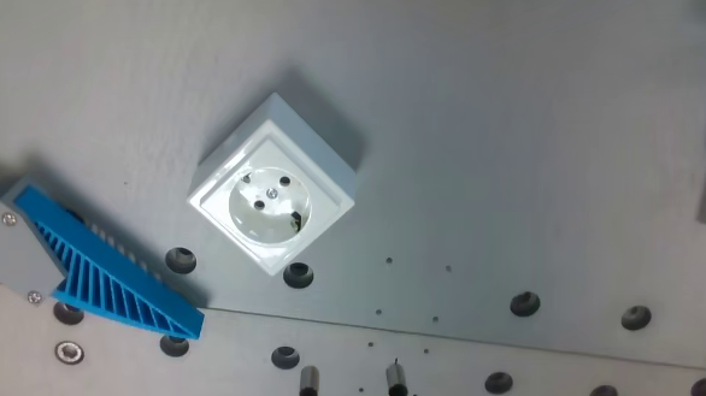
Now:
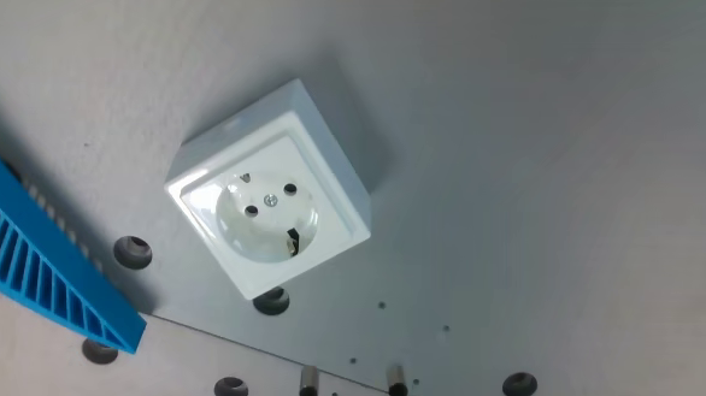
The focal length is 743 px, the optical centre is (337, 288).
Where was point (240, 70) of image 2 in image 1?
[228, 96]
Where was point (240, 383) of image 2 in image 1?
[292, 351]
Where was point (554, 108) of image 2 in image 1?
[488, 66]
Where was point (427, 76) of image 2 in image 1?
[376, 65]
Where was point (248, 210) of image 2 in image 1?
[256, 204]
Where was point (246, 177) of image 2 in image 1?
[246, 179]
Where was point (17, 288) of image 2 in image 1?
[98, 304]
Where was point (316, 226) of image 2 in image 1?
[309, 206]
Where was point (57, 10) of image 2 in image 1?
[80, 84]
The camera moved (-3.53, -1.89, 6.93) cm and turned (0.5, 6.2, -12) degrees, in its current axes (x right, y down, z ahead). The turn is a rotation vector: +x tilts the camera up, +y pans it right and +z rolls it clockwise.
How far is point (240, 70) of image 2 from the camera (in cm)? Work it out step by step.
In image 1: (228, 96)
Lens distortion: small
Corrected for the turn = (228, 96) rotated by (-0.5, -6.2, 12) degrees = (188, 72)
Shift in x = 188 − 240 = -52 px
Pixels from centre = 188 − 337 = -149 px
Depth = (focal length × move right − pixels from centre × move ahead) / shift = (743 × (-3.53) − (-149) × 6.93) / (-52) = (-2622.79 − (-1032.57)) / (-52) = -1590.22 / (-52) = 30.6 cm
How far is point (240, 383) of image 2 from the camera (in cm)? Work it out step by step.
In image 1: (292, 351)
Lens distortion: small
Corrected for the turn = (292, 351) rotated by (-0.5, -6.2, 12) degrees = (198, 339)
Shift in y = 339 − 383 = -44 px
Pixels from centre = 339 − 288 = 51 px
Depth = (focal length × move down − pixels from centre × move ahead) / shift = (743 × (-1.89) − 51 × 6.93) / (-44) = (-1404.27 − 353.43) / (-44) = -1757.7 / (-44) = 39.9 cm
